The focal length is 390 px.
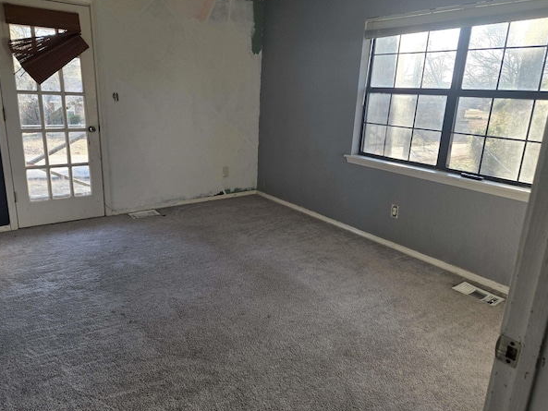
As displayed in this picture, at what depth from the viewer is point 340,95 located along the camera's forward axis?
384 cm

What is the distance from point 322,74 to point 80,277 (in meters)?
2.93

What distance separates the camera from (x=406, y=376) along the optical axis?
6.40 ft

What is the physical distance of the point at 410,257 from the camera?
338cm

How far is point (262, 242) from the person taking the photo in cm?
358

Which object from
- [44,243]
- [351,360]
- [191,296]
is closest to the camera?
[351,360]

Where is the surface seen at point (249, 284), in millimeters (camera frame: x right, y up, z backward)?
(-173, -573, -2793)

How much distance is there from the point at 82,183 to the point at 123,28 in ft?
5.17

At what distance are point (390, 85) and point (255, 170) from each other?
7.16 ft

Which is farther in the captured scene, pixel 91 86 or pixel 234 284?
pixel 91 86

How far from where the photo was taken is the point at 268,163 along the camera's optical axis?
493cm

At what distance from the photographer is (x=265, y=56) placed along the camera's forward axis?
15.5 feet

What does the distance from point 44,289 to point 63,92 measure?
1.89 metres

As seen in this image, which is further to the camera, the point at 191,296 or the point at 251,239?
the point at 251,239

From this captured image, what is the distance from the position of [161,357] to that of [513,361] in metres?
1.80

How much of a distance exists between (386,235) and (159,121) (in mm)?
2654

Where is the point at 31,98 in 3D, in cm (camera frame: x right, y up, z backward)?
(-215, 95, -341)

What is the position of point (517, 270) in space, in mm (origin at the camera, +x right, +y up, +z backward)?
(360, -96, -572)

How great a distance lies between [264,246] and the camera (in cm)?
350

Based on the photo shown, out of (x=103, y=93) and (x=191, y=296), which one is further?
(x=103, y=93)

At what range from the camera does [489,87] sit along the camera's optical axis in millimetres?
2819

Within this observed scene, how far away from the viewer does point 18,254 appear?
3128 mm

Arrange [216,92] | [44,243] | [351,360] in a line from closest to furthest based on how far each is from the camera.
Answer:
[351,360] → [44,243] → [216,92]
